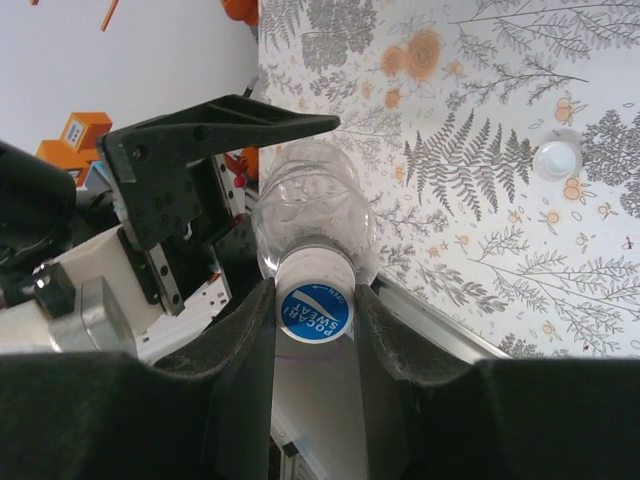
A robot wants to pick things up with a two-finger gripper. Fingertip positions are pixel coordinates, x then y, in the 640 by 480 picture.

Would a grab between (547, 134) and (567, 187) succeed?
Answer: Yes

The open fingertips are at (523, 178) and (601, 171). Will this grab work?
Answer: No

